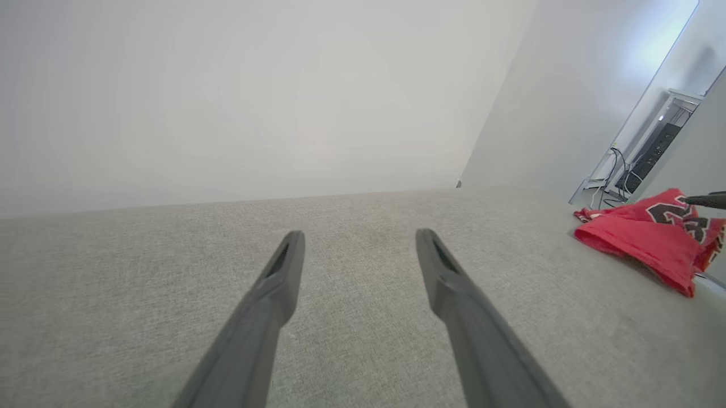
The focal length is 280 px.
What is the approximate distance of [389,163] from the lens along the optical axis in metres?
0.594

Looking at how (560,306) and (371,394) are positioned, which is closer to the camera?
(371,394)

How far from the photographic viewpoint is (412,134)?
58.2cm

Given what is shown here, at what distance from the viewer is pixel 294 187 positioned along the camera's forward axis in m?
0.514

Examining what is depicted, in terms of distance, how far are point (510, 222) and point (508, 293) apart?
0.168 metres

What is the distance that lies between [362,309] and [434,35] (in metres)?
0.470

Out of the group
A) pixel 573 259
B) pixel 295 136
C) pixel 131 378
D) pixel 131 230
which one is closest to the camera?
pixel 131 378

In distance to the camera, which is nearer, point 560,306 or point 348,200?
point 560,306

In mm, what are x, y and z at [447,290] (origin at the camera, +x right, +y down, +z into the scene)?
(24, 27, 78)

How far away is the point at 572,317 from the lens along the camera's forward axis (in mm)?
248

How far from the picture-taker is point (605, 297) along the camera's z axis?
0.941 feet

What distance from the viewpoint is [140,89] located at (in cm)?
33.6

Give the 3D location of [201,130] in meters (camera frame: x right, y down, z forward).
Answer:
(-0.226, -0.090, 0.393)

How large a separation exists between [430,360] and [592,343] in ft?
0.513

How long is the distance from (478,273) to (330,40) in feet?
1.208

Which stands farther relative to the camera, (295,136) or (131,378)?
(295,136)

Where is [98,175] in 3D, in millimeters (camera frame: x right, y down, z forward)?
(-350, -23, 362)

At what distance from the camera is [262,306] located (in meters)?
0.071

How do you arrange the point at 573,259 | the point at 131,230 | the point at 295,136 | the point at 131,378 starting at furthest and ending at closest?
the point at 295,136 → the point at 573,259 → the point at 131,230 → the point at 131,378

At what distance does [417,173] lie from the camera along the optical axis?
2.148 ft

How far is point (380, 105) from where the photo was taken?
508 mm

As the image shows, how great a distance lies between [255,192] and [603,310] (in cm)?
49.0

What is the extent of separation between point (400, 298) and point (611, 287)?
0.265 metres
